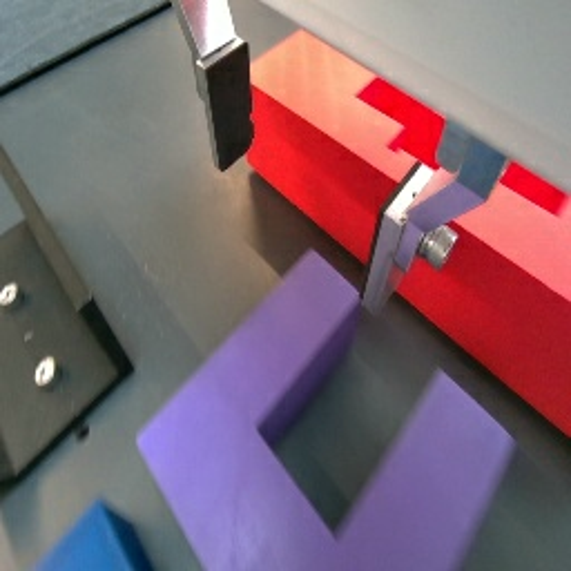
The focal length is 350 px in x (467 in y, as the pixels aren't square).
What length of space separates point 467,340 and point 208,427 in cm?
12.3

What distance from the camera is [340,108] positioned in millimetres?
183

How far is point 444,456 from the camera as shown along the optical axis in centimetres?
12.3

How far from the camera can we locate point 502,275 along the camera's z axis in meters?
0.14

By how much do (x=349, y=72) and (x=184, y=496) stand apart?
0.18 meters

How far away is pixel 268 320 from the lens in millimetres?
152

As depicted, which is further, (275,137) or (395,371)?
(275,137)

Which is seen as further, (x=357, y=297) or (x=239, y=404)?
(x=357, y=297)

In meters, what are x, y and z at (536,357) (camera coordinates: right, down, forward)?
(0.106, 0.023, 0.142)

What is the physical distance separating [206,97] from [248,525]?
5.00 inches

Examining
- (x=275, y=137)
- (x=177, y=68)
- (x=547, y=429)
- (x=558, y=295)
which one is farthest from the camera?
(x=177, y=68)

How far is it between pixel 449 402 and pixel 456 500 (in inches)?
1.05

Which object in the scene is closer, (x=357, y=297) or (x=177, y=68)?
(x=357, y=297)

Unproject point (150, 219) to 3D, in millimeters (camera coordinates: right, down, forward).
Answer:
(-84, -32, 226)

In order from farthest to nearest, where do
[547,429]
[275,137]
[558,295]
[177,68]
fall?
[177,68] > [275,137] > [547,429] > [558,295]

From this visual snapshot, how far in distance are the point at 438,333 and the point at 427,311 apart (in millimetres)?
12

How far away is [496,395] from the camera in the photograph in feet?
0.54

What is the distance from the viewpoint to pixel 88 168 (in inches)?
10.02

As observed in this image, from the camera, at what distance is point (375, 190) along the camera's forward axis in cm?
16.6

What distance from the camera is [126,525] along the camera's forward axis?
134 millimetres

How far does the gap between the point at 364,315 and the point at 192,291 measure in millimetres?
96

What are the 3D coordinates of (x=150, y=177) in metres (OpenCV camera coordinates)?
(-0.091, -0.057, 0.246)

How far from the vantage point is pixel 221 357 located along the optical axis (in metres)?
0.14
